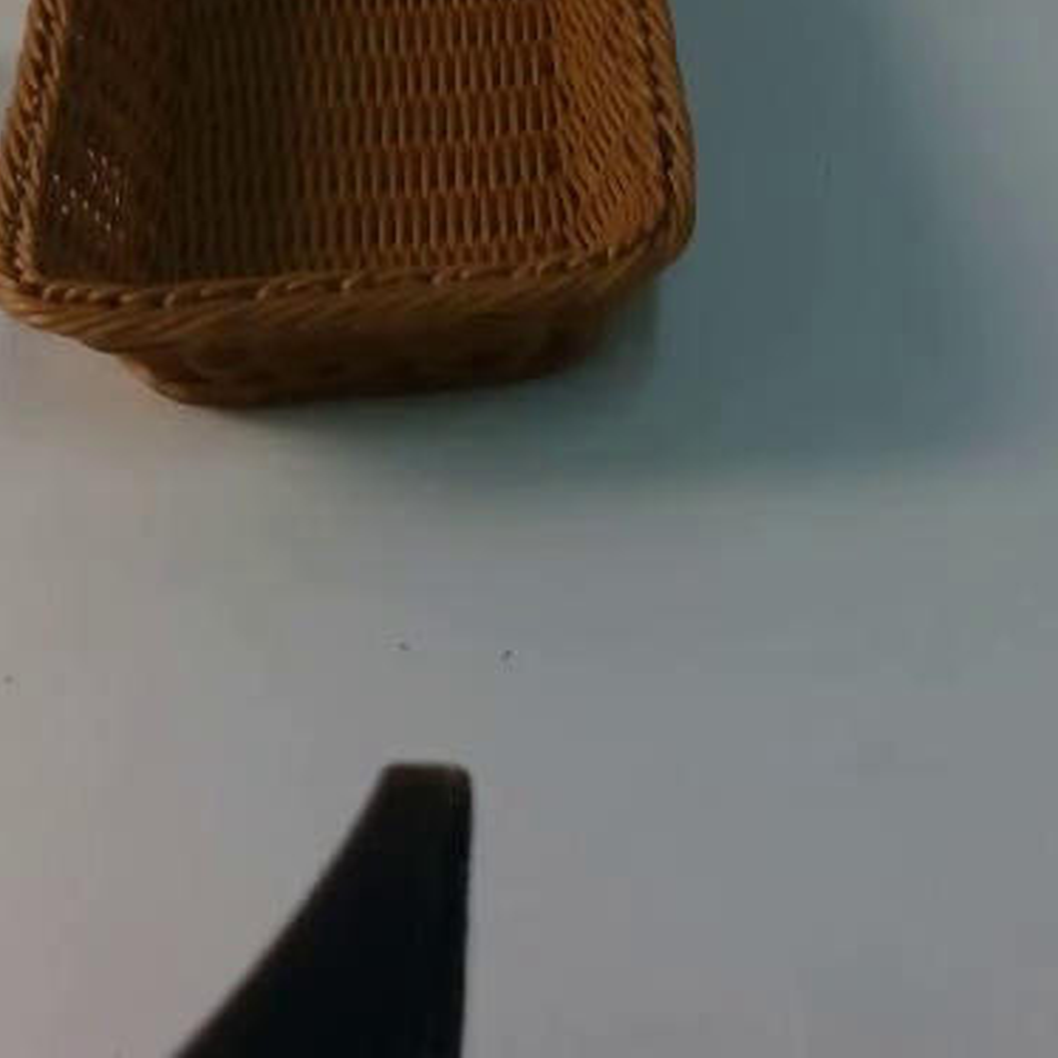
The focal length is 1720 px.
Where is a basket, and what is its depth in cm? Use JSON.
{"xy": [346, 340], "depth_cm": 47.6}
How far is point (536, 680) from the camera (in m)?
0.447
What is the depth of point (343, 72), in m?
0.603
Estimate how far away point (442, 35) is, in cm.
61.2
